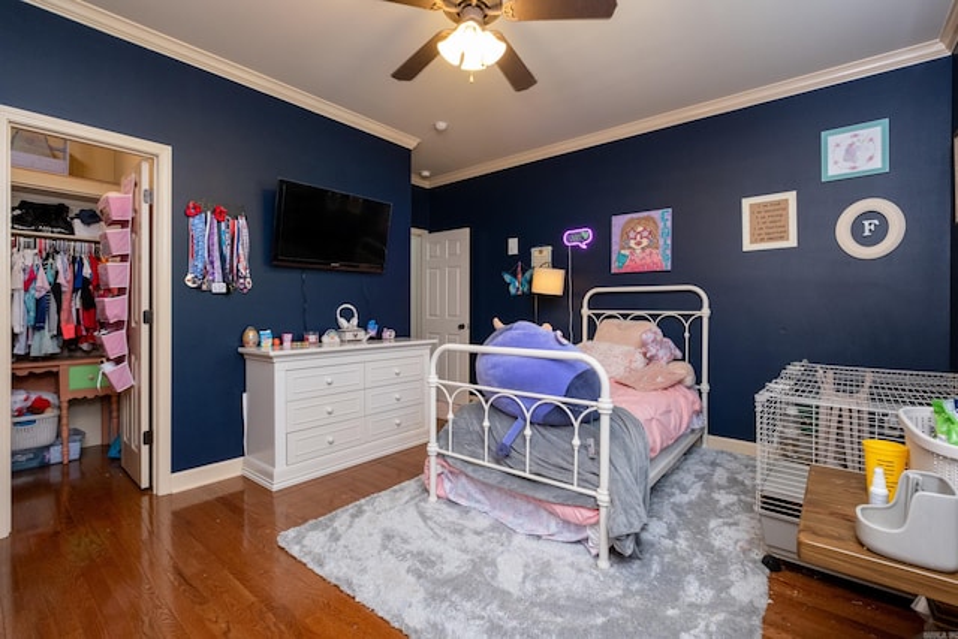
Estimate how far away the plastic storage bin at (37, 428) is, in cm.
300.5
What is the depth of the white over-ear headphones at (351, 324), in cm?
351.2
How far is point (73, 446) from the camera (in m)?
3.189
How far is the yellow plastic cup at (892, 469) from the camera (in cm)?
114.6
